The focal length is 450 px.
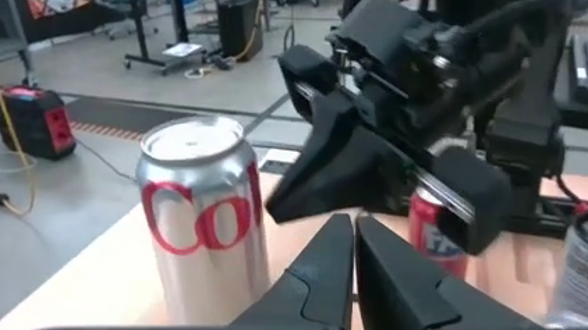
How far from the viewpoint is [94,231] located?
2.076m

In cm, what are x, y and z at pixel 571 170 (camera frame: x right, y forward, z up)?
(147.5, 232.1, -3.0)

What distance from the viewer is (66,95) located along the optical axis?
3673 millimetres

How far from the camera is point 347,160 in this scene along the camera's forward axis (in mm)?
269

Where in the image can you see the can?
(204, 229)

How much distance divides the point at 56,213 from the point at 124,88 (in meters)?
1.777

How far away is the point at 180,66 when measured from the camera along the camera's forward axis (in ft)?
13.848

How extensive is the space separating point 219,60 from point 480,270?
3924 millimetres

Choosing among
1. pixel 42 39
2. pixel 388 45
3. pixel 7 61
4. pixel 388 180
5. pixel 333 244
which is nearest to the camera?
pixel 333 244

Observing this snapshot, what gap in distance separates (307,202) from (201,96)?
336.2cm

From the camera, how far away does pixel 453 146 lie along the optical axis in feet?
0.807

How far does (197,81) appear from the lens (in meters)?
3.821

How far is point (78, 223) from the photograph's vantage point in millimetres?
2137

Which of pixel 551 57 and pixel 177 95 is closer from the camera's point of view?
pixel 551 57

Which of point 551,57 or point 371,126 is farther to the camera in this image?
point 551,57

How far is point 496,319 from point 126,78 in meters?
4.263

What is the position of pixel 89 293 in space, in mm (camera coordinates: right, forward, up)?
(-141, 319, -89)

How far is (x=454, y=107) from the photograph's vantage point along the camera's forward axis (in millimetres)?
280
